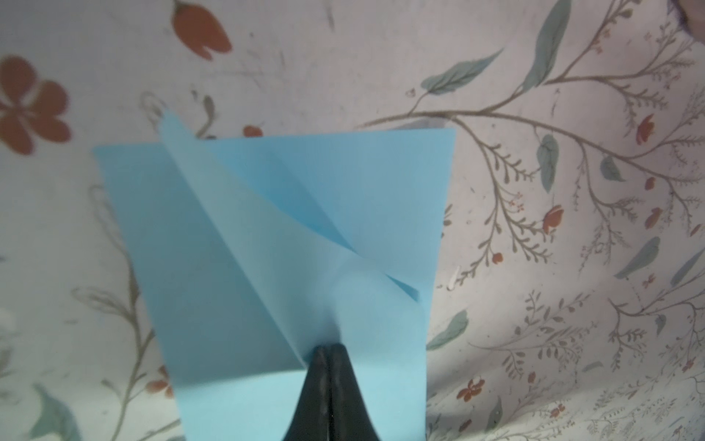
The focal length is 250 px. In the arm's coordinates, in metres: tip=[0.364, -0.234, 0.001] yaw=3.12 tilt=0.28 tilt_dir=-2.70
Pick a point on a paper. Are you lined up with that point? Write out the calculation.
Paper: pixel (343, 191)
Where the gripper would land: (327, 354)
Error right in the image ≈ 0.006 m
Error up in the image ≈ 0.061 m
Image right, in the arm's axes = (cos(yaw), sin(yaw)) = (cos(3.12), sin(3.12)) = (-1.000, 0.022)
Image up, in the arm's axes = (-sin(yaw), cos(yaw)) = (-0.022, -1.000)
Move = error right × image right + error up × image up = 0.006 × (-1.000, 0.022) + 0.061 × (-0.022, -1.000) = (-0.007, -0.061) m
Target = tip + move = (0.364, -0.234) + (-0.007, -0.061) = (0.357, -0.295) m
Distance to move = √((-0.007)² + (-0.061)²) = 0.061 m
Lined up (within 0.02 m)? 0.061 ≥ 0.02, so no
